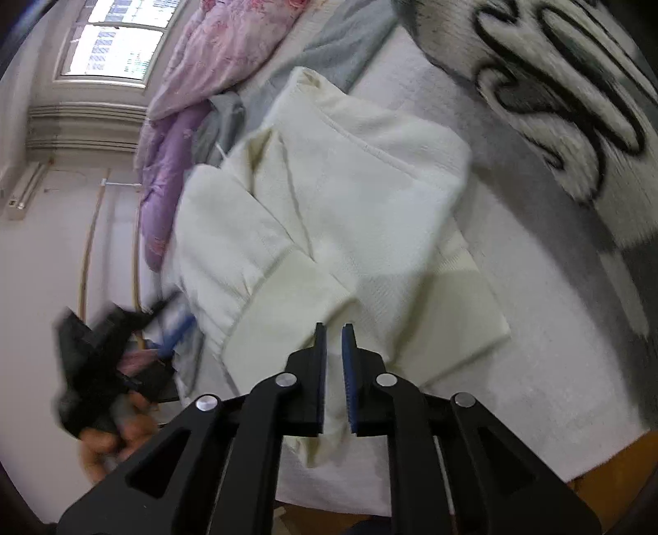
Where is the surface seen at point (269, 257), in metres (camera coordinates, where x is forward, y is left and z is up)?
(0.197, 0.047, 0.009)

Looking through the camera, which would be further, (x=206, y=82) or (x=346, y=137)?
(x=206, y=82)

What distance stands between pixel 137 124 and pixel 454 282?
332.1 centimetres

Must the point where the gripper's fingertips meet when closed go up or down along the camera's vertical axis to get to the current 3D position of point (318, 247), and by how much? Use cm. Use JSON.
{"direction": "up", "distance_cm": 5.2}

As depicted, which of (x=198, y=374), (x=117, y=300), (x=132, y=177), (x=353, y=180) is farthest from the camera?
(x=132, y=177)

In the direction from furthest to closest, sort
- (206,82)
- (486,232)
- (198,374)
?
(198,374) > (206,82) > (486,232)

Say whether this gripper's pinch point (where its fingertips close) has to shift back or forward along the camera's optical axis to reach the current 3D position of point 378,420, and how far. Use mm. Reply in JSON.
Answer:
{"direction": "back", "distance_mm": 65}

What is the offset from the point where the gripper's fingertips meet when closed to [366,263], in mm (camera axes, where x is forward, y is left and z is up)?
(30, -22, 40)

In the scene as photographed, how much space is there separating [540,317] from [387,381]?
11.4 cm

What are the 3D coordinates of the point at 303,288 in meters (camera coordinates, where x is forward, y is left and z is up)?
(0.179, 0.018, -0.014)

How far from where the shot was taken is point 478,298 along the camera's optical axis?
14.2 cm

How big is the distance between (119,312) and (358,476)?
28.9 cm

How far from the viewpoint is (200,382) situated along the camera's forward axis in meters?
0.589

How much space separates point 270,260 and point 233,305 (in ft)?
0.182

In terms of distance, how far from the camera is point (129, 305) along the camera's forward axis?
1.643 meters

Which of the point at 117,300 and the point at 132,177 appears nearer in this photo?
the point at 117,300

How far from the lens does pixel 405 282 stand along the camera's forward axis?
14.4cm

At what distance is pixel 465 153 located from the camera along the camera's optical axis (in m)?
0.131

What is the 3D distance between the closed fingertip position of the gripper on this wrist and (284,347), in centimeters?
6.1

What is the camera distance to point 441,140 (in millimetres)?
135

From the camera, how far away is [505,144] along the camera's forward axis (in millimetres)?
122

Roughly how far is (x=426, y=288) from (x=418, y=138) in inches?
3.81

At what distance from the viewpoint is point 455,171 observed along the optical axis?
0.132 metres

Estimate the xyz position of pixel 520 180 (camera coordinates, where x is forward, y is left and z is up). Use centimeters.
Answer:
(11.8, -12.0, 5.6)

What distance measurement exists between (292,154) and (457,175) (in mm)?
140

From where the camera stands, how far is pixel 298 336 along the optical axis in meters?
0.172

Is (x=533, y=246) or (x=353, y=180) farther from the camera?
(x=353, y=180)
